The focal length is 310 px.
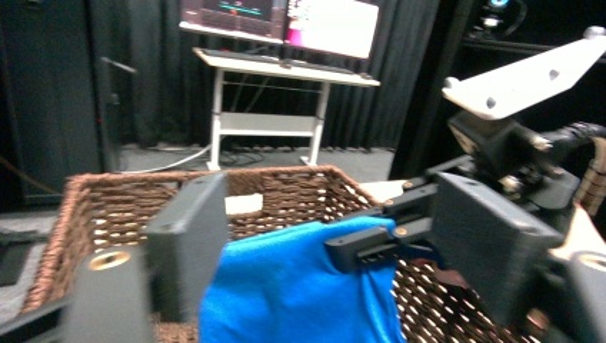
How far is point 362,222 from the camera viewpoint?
197 mm

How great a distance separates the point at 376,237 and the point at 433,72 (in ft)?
5.781

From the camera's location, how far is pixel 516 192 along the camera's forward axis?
0.169 metres

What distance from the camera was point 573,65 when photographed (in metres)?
0.158

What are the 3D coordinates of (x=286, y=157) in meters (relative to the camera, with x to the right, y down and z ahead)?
(-0.135, -0.111, 2.553)

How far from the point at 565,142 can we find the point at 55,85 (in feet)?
5.070

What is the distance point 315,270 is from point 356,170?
7.780 ft

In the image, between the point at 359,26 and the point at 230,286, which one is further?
the point at 359,26

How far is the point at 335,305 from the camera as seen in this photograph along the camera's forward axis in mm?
199

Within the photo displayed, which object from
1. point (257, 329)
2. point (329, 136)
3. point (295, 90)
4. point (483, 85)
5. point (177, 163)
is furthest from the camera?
point (329, 136)

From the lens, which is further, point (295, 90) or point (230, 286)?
point (295, 90)

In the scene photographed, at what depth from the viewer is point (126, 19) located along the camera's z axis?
6.025 ft

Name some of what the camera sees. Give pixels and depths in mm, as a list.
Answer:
- cloth (293, 293): 193 mm

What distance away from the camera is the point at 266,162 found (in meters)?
2.408

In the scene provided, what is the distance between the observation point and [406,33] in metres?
2.642

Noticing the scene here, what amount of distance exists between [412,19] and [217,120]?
73.67 inches

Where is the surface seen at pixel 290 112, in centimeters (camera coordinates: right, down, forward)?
(-9.5, -46.4, 243.1)

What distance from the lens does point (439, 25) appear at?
1607 millimetres
